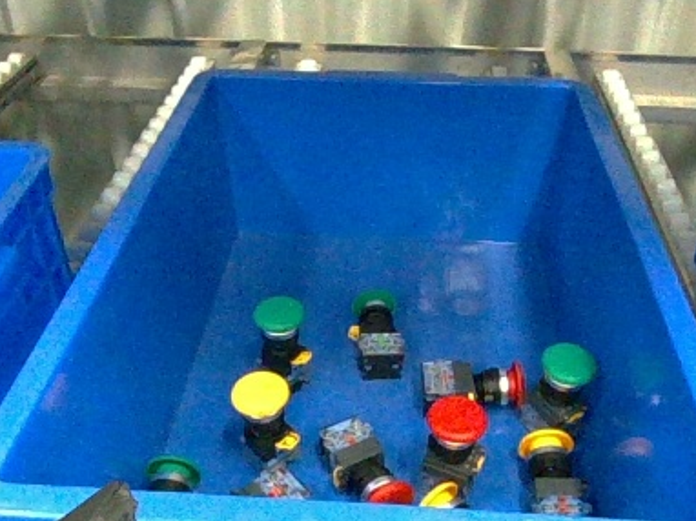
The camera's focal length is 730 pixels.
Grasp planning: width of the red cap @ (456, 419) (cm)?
It measures about 4.1 centimetres.
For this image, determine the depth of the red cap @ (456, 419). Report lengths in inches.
19.4 inches from the camera.
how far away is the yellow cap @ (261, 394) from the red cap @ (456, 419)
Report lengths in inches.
Straight line: 5.5 inches.
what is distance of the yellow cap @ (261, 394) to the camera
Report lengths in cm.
Roughly 52.0 centimetres.
